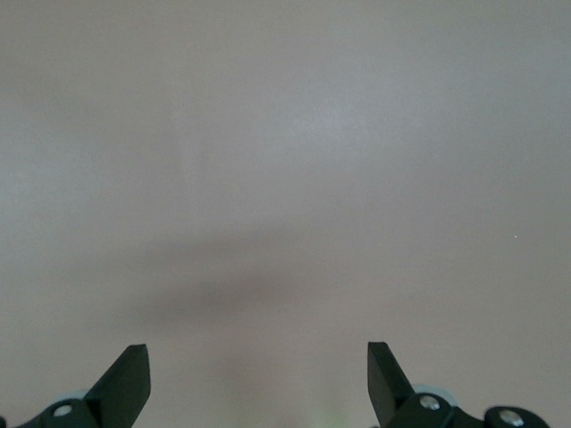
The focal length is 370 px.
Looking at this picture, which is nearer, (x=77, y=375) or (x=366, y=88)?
(x=366, y=88)

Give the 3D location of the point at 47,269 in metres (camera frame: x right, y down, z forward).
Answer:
(-0.442, 0.103, 0.680)

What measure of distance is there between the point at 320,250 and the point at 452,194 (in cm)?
25.2

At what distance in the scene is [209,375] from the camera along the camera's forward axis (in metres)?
0.703

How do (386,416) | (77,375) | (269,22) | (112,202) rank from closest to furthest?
1. (386,416)
2. (269,22)
3. (112,202)
4. (77,375)

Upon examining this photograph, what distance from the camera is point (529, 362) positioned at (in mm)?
690

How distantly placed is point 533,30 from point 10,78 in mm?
895

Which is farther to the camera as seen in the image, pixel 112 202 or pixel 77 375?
pixel 77 375

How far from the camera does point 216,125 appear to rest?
643 millimetres

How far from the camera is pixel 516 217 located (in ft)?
2.150

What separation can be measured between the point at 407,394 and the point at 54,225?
28.48 inches

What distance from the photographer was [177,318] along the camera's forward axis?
689mm

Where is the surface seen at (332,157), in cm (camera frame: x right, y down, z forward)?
(8.3, -9.8, 64.7)

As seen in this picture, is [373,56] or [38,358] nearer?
[373,56]

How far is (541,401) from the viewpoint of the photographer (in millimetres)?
701

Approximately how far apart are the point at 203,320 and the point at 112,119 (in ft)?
1.302

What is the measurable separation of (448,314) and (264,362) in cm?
35.3

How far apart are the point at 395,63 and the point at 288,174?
0.851 ft

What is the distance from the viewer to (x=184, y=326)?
0.691 metres

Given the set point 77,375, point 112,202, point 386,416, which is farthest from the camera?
point 77,375

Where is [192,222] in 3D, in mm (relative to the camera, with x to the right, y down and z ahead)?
(-168, 15, 666)

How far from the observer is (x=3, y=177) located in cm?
66.0

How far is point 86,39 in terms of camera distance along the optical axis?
0.627m
